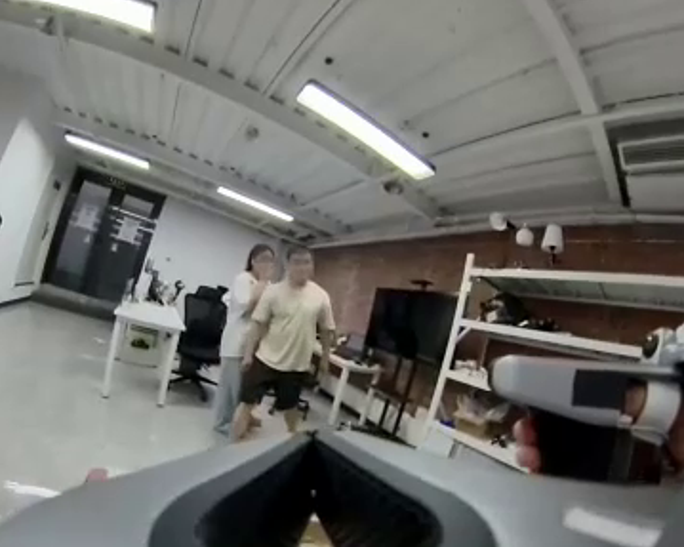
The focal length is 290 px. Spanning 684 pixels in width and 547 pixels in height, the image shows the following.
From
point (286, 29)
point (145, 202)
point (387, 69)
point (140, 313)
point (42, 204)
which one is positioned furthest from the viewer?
point (145, 202)

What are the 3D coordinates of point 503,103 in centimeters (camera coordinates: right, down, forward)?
(114.7, -118.5, 177.6)

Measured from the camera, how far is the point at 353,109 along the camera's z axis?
5.809 ft

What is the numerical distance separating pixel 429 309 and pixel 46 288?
593.6cm

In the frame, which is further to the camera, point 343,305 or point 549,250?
point 343,305

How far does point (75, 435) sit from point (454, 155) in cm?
349.5

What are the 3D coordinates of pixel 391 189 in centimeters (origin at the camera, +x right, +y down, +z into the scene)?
(46.1, -77.2, 262.7)

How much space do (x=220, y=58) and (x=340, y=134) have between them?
1.260 metres

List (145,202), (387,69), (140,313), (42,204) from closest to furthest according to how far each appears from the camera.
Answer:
(387,69) < (140,313) < (42,204) < (145,202)

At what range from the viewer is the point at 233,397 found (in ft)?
6.830

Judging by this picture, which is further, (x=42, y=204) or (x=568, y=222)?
(x=42, y=204)

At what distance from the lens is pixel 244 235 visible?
5.389m

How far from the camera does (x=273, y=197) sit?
4.417m

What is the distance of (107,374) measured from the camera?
176.0 cm

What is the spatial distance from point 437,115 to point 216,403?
2.916 metres

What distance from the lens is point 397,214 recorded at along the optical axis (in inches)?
161.22

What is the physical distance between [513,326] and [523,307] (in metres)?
0.240

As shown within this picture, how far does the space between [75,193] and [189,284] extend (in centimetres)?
271.8

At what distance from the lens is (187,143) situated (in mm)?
3292

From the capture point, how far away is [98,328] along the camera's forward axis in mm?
3376

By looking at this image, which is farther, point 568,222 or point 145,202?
point 145,202

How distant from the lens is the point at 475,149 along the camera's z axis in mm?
2194

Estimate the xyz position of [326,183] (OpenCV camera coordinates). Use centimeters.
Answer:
(-18.7, -118.6, 373.7)
